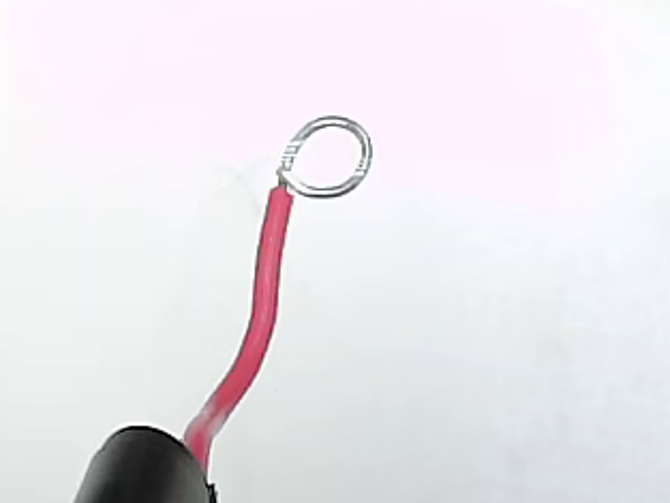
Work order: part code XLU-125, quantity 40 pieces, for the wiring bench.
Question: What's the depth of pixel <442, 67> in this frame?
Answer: That's 10.5 inches.

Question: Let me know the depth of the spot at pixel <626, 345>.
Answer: Approximately 9.7 inches.

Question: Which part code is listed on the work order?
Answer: The work order lists part code XLU-125.

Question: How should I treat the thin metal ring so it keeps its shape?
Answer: Gently, without pulling or bending it

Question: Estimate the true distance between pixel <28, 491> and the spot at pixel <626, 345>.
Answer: Looks like 4.1 inches.

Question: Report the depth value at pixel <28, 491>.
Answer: 9.4 inches.

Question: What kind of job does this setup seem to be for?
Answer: Handling or inspecting a looped wire

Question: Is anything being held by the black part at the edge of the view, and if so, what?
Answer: A red, wire-like piece with a metal loop at its tip extends from the black part and appears to be held by it.

